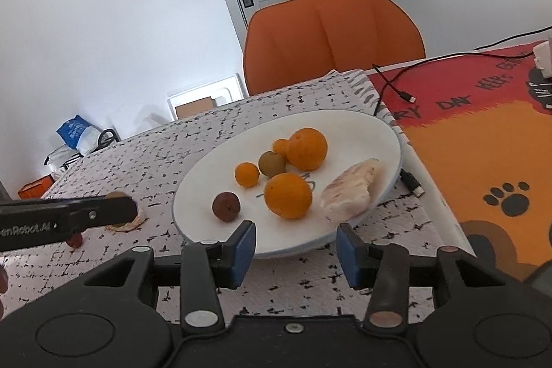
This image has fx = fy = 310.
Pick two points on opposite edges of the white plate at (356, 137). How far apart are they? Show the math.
Real span ≈ 19.2 cm
Opposite edges: (174, 223), (400, 148)
Apparent span = √((400 − 174)² + (223 − 148)²) = 238 px
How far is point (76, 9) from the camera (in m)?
1.473
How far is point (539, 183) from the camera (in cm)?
21.1
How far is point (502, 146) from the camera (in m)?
0.269
